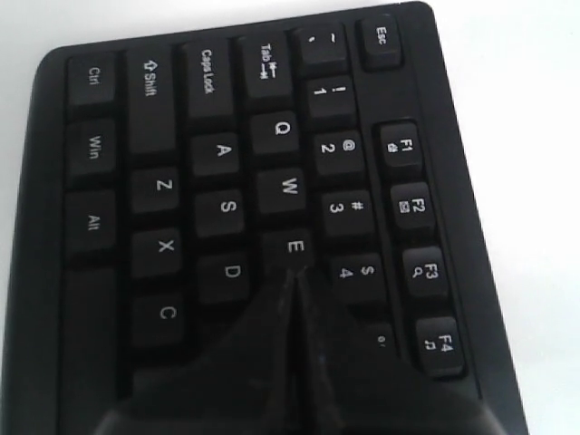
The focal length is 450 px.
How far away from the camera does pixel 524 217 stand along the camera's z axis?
0.499 feet

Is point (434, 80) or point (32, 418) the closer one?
point (32, 418)

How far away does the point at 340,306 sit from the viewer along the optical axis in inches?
3.69

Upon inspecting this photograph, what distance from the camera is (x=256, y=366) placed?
0.069m

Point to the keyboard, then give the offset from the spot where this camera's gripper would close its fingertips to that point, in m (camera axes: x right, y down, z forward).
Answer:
(227, 208), offset (-0.020, -0.031, 0.014)

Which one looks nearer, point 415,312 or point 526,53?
point 415,312

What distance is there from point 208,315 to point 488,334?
0.254 ft

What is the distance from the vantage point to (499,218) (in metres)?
0.152

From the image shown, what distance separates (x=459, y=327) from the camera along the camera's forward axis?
0.124 metres

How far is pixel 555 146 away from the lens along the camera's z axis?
15.8cm

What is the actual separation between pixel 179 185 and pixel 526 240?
115 mm

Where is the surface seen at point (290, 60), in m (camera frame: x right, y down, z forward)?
(0.000, -0.046, 0.148)

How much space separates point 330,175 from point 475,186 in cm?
5.5

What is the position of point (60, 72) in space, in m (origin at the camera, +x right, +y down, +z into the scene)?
(-0.078, -0.043, 0.154)

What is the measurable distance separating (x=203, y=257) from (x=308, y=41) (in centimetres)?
7.8

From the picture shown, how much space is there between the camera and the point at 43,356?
128 millimetres

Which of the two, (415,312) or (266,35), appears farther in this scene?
(266,35)

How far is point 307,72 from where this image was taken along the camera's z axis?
0.479 feet
